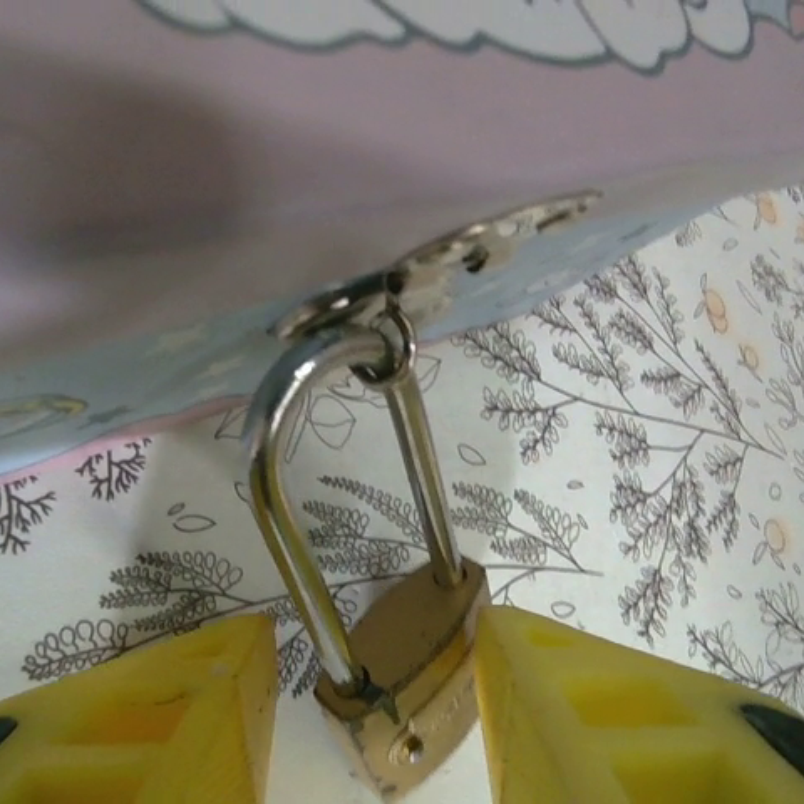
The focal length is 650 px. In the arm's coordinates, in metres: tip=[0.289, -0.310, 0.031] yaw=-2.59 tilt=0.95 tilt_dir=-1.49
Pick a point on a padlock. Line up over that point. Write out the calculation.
Padlock: pixel (412, 679)
Going straight down, the gripper lands at: (376, 641)
Offset right in the image ≈ 0.003 m
Offset up in the image ≈ -0.005 m
Image right, in the arm's axes = (cos(yaw), sin(yaw)) = (cos(-2.59), sin(-2.59)) = (-0.852, -0.524)
Image up, in the arm's axes = (-sin(yaw), cos(yaw)) = (0.524, -0.852)
Move = offset right · image right + offset up · image up = 0.003 · (-0.852, -0.524) + (-0.005) · (0.524, -0.852) = (-0.005, 0.003) m
Target = tip + move = (0.289, -0.310) + (-0.005, 0.003) = (0.284, -0.307) m
Distance to move = √((-0.005)² + 0.003²) = 0.006 m
Lined up to begin with (within 0.02 m)? 0.006 < 0.02, so yes
